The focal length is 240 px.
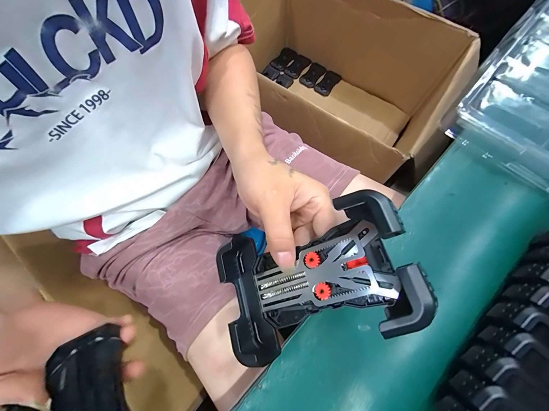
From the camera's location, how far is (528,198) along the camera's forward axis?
0.840 ft

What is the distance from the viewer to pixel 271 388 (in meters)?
0.21

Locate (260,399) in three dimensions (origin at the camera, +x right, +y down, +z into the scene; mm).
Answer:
(-12, 168, 207)

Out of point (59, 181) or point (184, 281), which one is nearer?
point (59, 181)

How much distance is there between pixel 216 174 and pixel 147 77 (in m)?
0.15

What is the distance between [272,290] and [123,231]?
26.9 cm

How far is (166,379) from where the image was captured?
0.41 meters

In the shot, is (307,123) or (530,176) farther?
(307,123)

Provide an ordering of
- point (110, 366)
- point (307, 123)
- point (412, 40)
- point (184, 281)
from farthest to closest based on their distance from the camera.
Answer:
point (412, 40) → point (307, 123) → point (184, 281) → point (110, 366)

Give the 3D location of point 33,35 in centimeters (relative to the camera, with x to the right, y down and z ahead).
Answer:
(-16.8, -11.9, 16.7)

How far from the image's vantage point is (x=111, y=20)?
18.8 centimetres

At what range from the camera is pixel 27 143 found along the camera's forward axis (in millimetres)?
208

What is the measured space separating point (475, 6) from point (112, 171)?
1.09 meters

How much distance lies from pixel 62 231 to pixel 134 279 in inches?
4.89

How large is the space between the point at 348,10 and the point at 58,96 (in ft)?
2.64

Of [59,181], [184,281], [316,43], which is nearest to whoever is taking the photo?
[59,181]

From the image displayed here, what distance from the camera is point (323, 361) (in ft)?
0.71

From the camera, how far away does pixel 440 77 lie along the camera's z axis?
2.265 feet

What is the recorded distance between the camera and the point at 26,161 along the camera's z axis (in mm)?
216

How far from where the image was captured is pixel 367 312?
0.22 m

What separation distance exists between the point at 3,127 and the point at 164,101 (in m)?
0.13

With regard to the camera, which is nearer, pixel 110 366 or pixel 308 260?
pixel 308 260

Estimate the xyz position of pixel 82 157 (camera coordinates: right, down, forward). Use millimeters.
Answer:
(-201, -50, 249)
